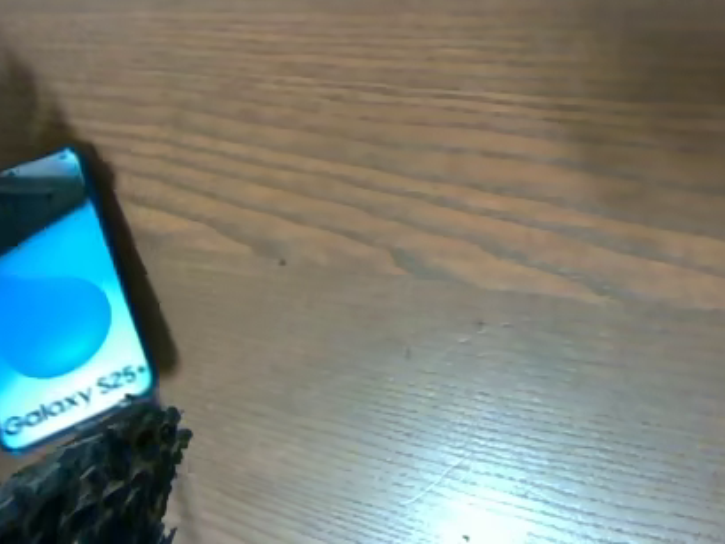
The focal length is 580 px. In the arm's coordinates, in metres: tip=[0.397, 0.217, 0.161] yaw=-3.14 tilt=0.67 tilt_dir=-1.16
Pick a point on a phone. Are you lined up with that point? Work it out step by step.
Phone: pixel (59, 342)
Where the gripper would land if lowered straight down: (555, 368)
Offset right in the picture: about -0.251 m
Offset up in the picture: about 0.007 m
Picture right, in the arm's axes = (cos(yaw), sin(yaw)) = (cos(-3.14), sin(-3.14)) = (-1.000, -0.002)
Picture up, in the arm's axes = (-sin(yaw), cos(yaw)) = (0.002, -1.000)
Move = offset right * picture right + offset up * picture up = -0.251 * (-1.000, -0.002) + 0.007 * (0.002, -1.000) = (0.251, -0.006) m
Target = tip + move = (0.397, 0.217) + (0.251, -0.006) = (0.648, 0.211) m
Distance to move = sqrt(0.251^2 + (-0.006)^2) = 0.251 m
Lined up (within 0.02 m)? 0.251 >= 0.02, so no
